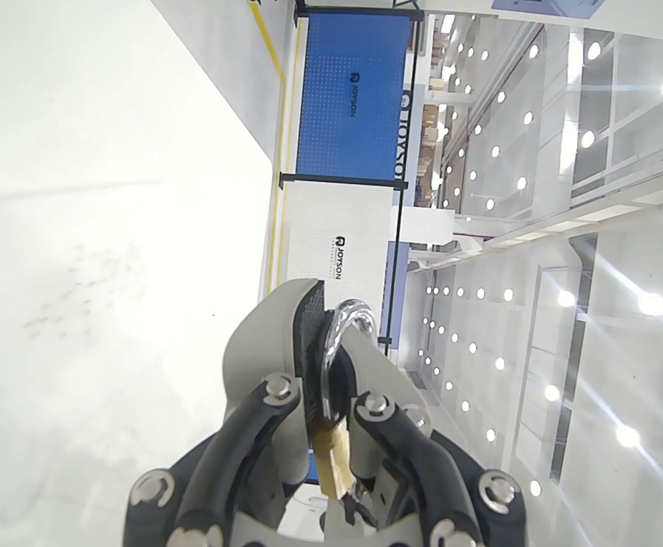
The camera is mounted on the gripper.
pixel (505, 169) rearward offset from pixel (637, 387):
3.1 metres.
depth to pixel (542, 426):
7.3 metres.
point-to-point distance pixel (505, 169)–pixel (542, 426):
6.0 metres.
lens-to-pixel (368, 193) distance:
3.4 metres.
nearer to lens (pixel (38, 114) / pixel (560, 133)):
Pixel (38, 114).
pixel (589, 215) z-depth:
6.6 metres.
